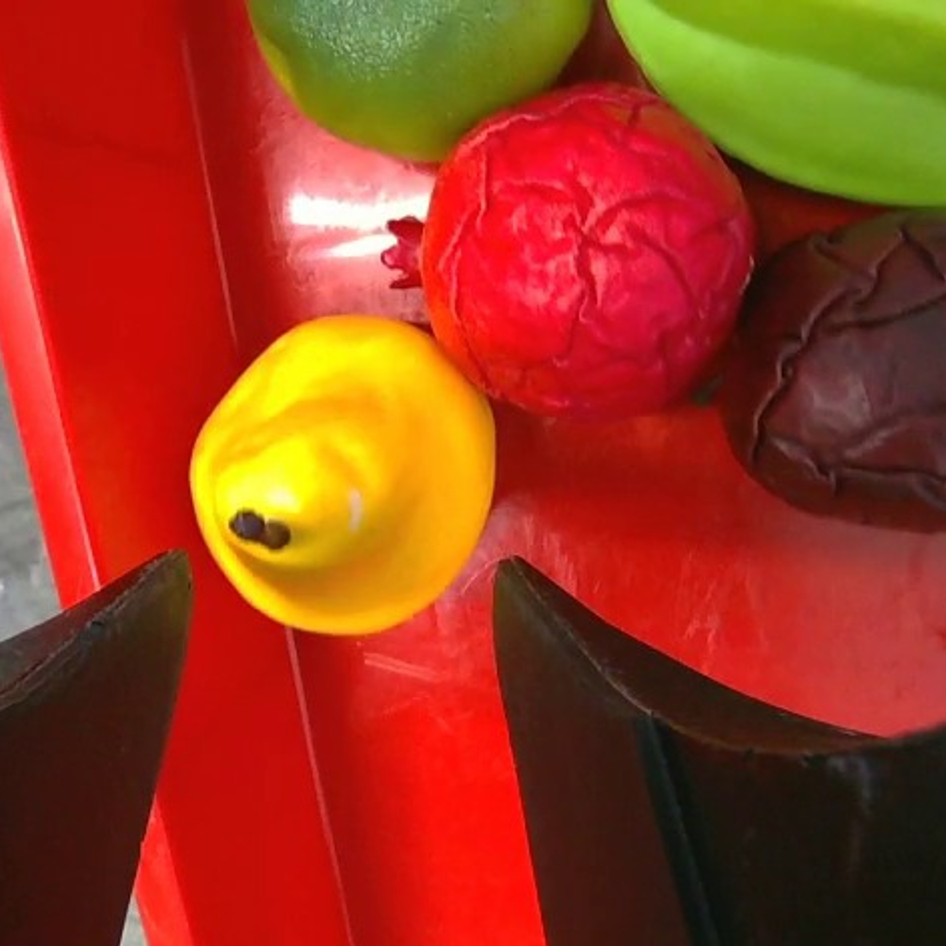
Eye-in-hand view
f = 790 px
(1) Distance, the red fruit at pixel x=586, y=249 to the green fruit at pixel x=395, y=75? I need it in millimetres. Answer in a sentence.
Solution: The actual distance between the red fruit at pixel x=586, y=249 and the green fruit at pixel x=395, y=75 is close to 53 mm.
(2) Looking at the red fruit at pixel x=586, y=249, how wide is it? I need it in millimetres. Answer in a sentence.
Solution: From the image, the width of the red fruit at pixel x=586, y=249 is estimated at 62 mm.
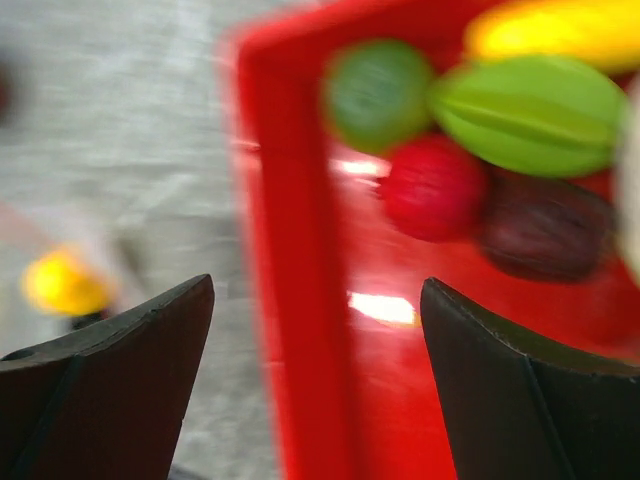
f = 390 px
(3) Distance, the green fruit at pixel x=376, y=82 to the red fruit at pixel x=434, y=189? I need it in millimetres. Answer in a sentence.
Solution: The actual distance between the green fruit at pixel x=376, y=82 and the red fruit at pixel x=434, y=189 is close to 74 mm.
(4) Looking at the green fruit at pixel x=376, y=82, how wide is it? I need it in millimetres. Answer in a sentence.
Solution: From the image, the width of the green fruit at pixel x=376, y=82 is estimated at 63 mm.
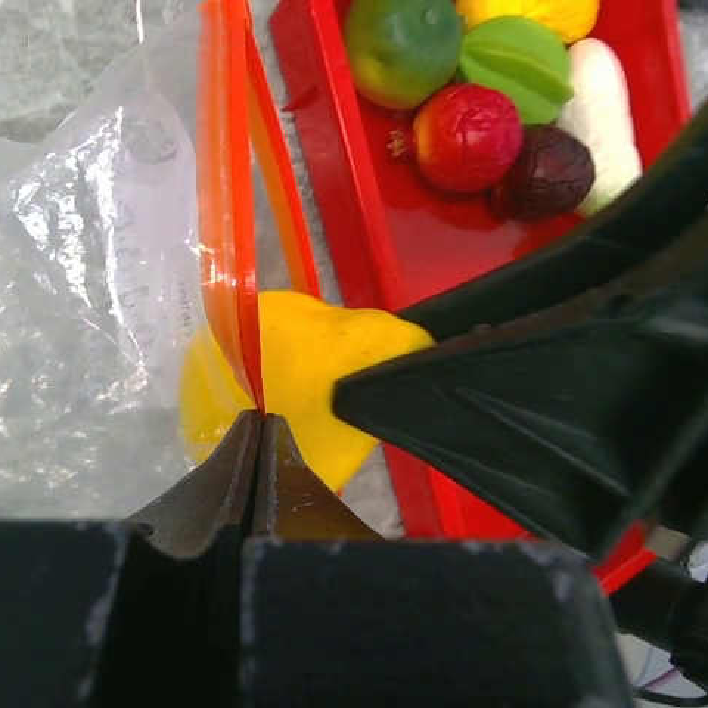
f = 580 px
(5) Distance, the green fruit at pixel x=512, y=55 to the red fruit at pixel x=465, y=140? I need it in millimetres. Answer in a sentence.
Solution: The actual distance between the green fruit at pixel x=512, y=55 and the red fruit at pixel x=465, y=140 is close to 73 mm.
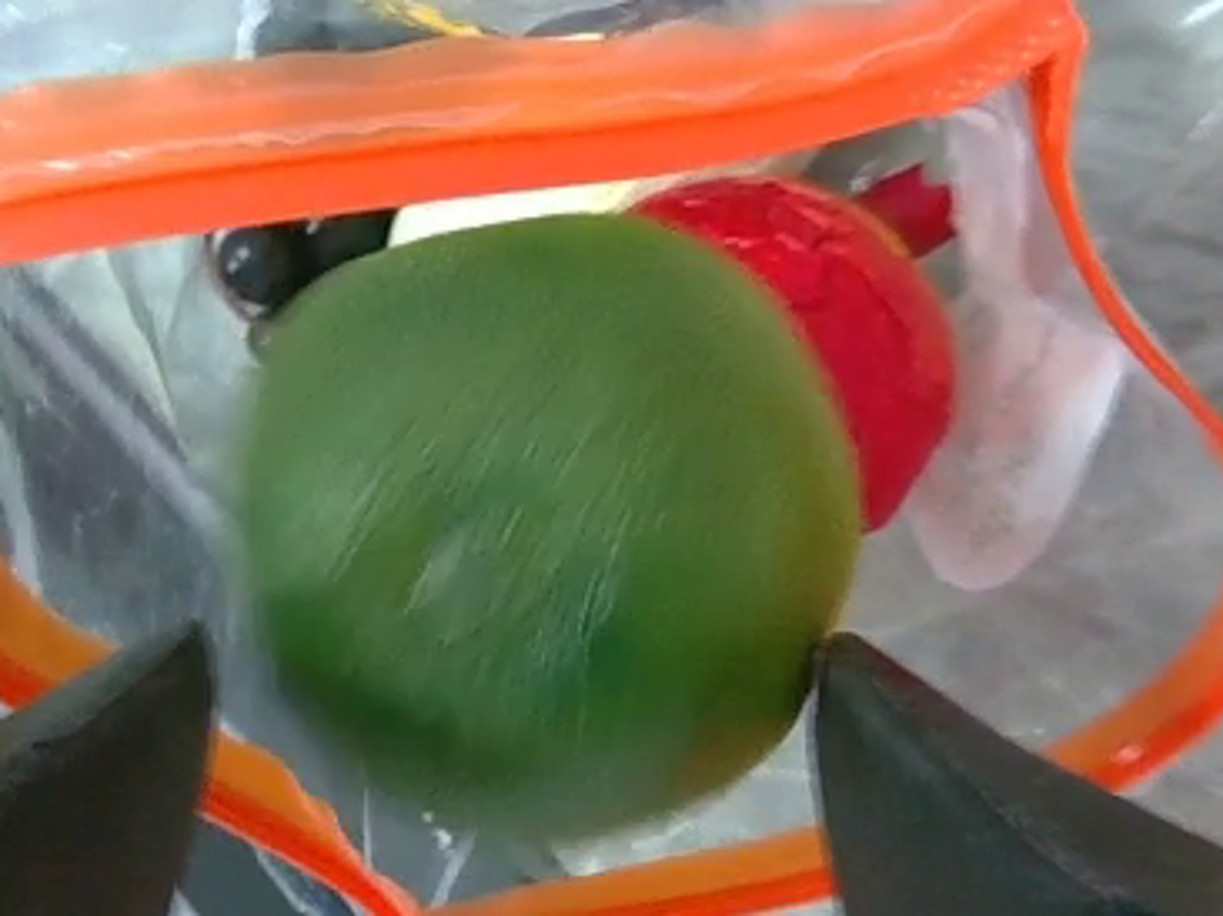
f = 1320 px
(6) Distance, the red fruit at pixel x=840, y=269 to the green round fruit at pixel x=549, y=476? I need it in millimetres. Answer in a sentence.
Solution: The actual distance between the red fruit at pixel x=840, y=269 and the green round fruit at pixel x=549, y=476 is close to 91 mm.
